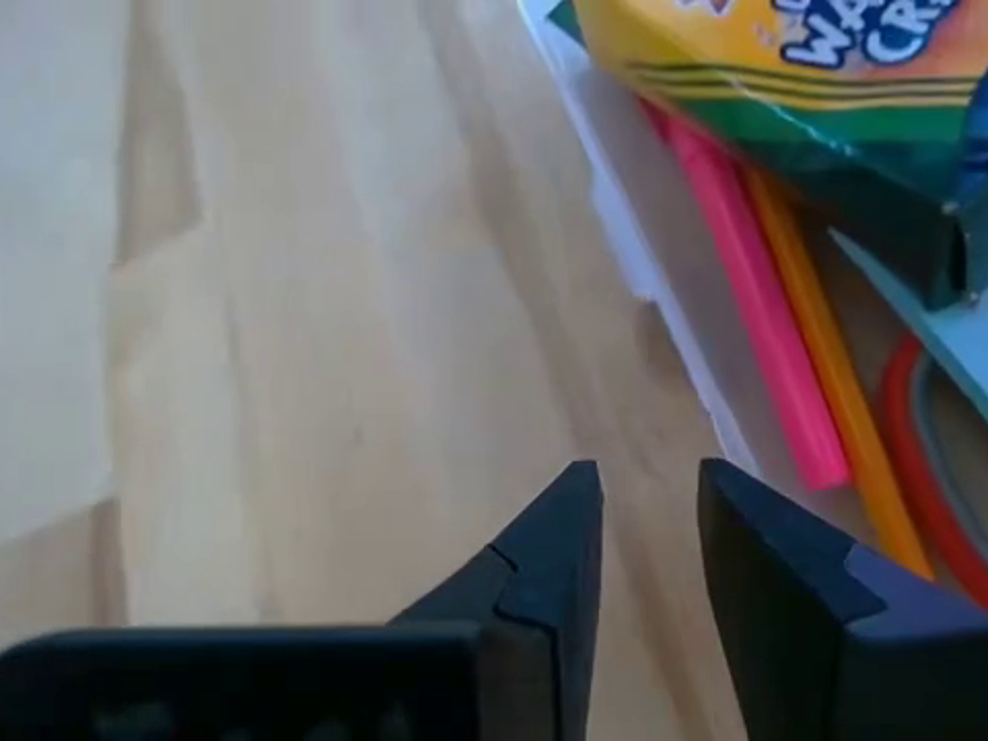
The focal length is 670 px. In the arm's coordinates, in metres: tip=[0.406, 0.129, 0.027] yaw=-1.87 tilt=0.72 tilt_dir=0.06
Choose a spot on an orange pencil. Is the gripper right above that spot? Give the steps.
Orange pencil: pixel (873, 472)
Where the gripper would land: (691, 507)
Gap right in the picture ≈ 0.034 m
Gap up in the picture ≈ 0.004 m
Picture right, in the arm's axes = (cos(yaw), sin(yaw)) = (cos(-1.87), sin(-1.87)) = (-0.295, -0.956)
Picture up, in the arm's axes = (-sin(yaw), cos(yaw)) = (0.956, -0.295)
Move = gap right × picture right + gap up × picture up = 0.034 × (-0.295, -0.956) + 0.004 × (0.956, -0.295) = (-0.006, -0.034) m
Goal = tip + move = (0.406, 0.129) + (-0.006, -0.034) = (0.400, 0.095) m
Distance to move = √((-0.006)² + (-0.034)²) = 0.035 m
Lined up (within 0.02 m)? 0.035 ≥ 0.02, so no
